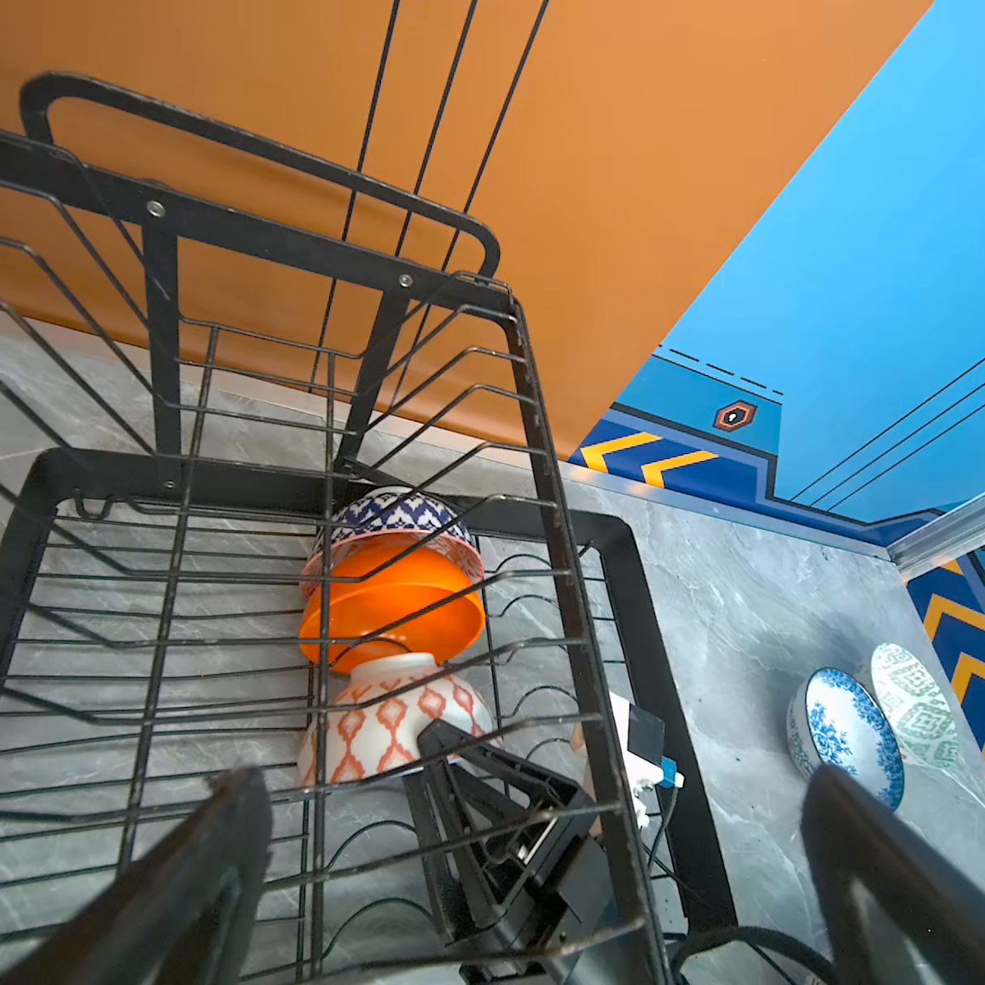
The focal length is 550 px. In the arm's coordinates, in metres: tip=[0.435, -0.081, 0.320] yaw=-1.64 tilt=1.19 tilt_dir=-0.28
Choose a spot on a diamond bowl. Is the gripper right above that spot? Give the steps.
Diamond bowl: at (382, 725)
Going straight down, the gripper lands at: (282, 909)
Offset right in the image ~ 0.015 m
Offset up in the image ~ 0.064 m
Image right, in the arm's axes = (cos(yaw), sin(yaw)) = (cos(-1.64), sin(-1.64)) = (-0.069, -0.998)
Image up, in the arm's axes = (-sin(yaw), cos(yaw)) = (0.998, -0.069)
Move = offset right * image right + offset up * image up = 0.015 * (-0.069, -0.998) + 0.064 * (0.998, -0.069) = (0.063, -0.019) m
Target = tip + move = (0.435, -0.081) + (0.063, -0.019) = (0.498, -0.100) m
Distance to move = sqrt(0.063**2 + (-0.019)**2) = 0.066 m
Lined up (within 0.02 m)? 0.066 >= 0.02, so no
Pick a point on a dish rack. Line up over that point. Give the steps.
Dish rack: at (625, 579)
Going straight down, the gripper lands at: (282, 909)
Offset right in the image ~ 0.217 m
Offset up in the image ~ 0.221 m
Image right, in the arm's axes = (cos(yaw), sin(yaw)) = (cos(-1.64), sin(-1.64)) = (-0.069, -0.998)
Image up, in the arm's axes = (-sin(yaw), cos(yaw)) = (0.998, -0.069)
Move = offset right * image right + offset up * image up = 0.217 * (-0.069, -0.998) + 0.221 * (0.998, -0.069) = (0.206, -0.232) m
Target = tip + move = (0.435, -0.081) + (0.206, -0.232) = (0.641, -0.313) m
Distance to move = sqrt(0.206**2 + (-0.232)**2) = 0.310 m
Already lined up (within 0.02 m)? 0.310 >= 0.02, so no
